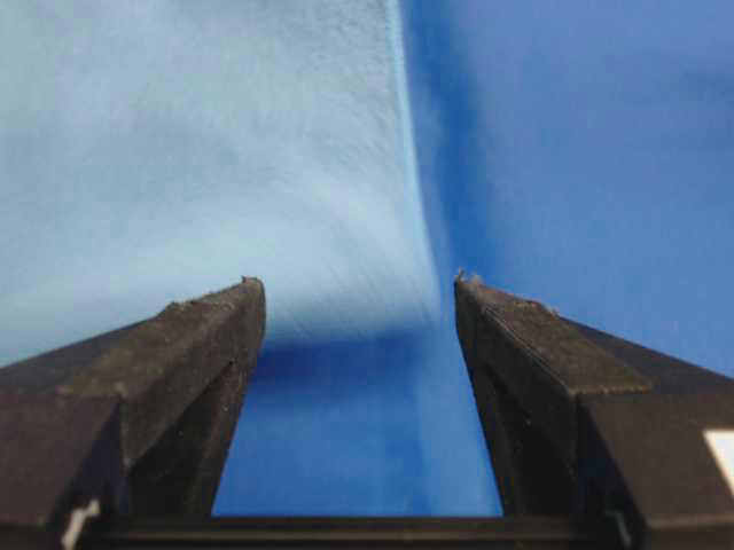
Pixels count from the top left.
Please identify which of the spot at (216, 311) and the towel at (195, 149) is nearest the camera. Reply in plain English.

It looks like the spot at (216, 311) is nearer.

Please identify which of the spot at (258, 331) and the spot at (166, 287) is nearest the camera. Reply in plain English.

It looks like the spot at (258, 331) is nearer.

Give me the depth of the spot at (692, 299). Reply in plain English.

Depth: 0.223m.

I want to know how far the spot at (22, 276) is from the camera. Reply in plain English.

About 0.219m.

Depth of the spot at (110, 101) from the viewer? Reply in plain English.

Looks like 0.233m.

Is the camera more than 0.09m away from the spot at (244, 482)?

Yes.

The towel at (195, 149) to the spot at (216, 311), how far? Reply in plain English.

I'd say 0.109m.

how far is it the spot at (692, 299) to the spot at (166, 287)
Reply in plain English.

I'd say 0.160m.

